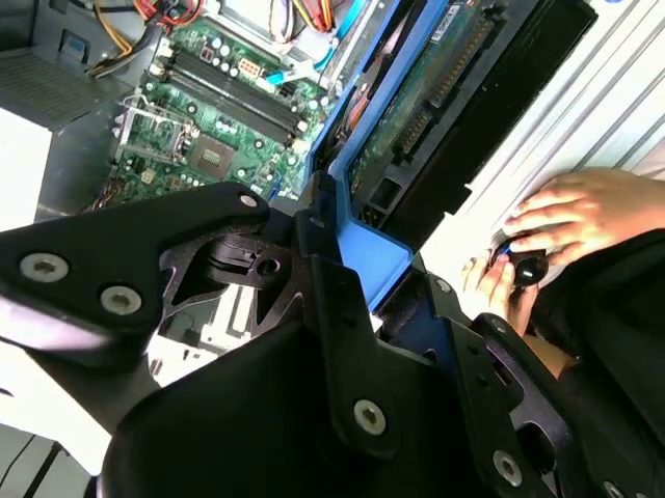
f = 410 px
Query: Estimate the distance from the camera to pixel (x=83, y=434). Reply in plain English.
Result: Pixel (x=83, y=434) is at a depth of 2.5 inches.
Query: Estimate the distance from the camera to pixel (x=293, y=38). Reply in plain English.
Result: Pixel (x=293, y=38) is at a depth of 15.0 inches.
Query: Estimate the distance from the camera to pixel (x=416, y=327). Reply in plain English.
Result: Pixel (x=416, y=327) is at a depth of 4.7 inches.
Query: Estimate the distance from the camera to pixel (x=103, y=147). Reply in plain English.
Result: Pixel (x=103, y=147) is at a depth of 15.8 inches.
